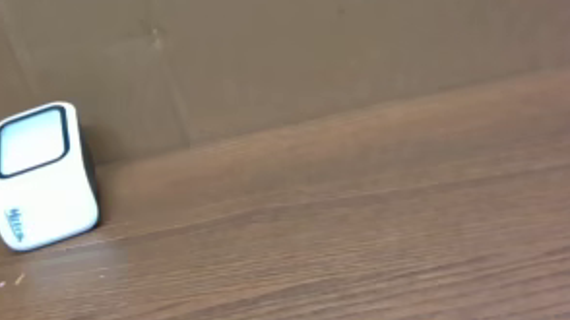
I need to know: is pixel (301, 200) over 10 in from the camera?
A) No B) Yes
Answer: B) Yes
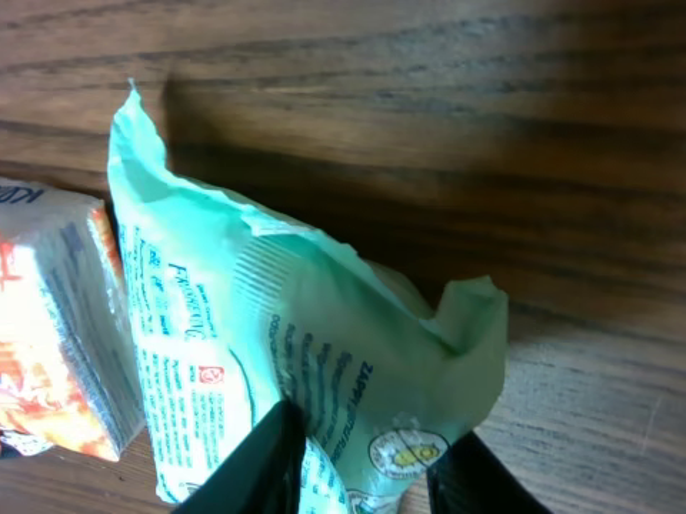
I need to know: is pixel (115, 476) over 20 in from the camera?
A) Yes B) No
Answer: B) No
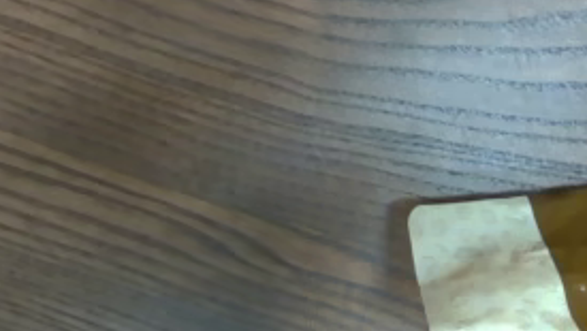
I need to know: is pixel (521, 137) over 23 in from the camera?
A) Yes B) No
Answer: B) No
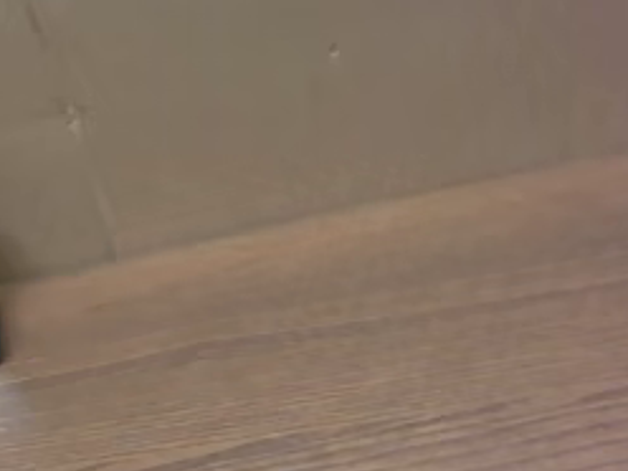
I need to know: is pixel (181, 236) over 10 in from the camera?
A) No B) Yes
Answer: B) Yes
